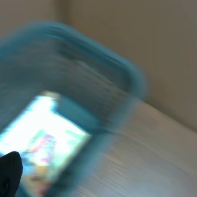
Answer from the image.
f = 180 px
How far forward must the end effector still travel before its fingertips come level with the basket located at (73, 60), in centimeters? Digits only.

38.0

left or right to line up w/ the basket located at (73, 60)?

left

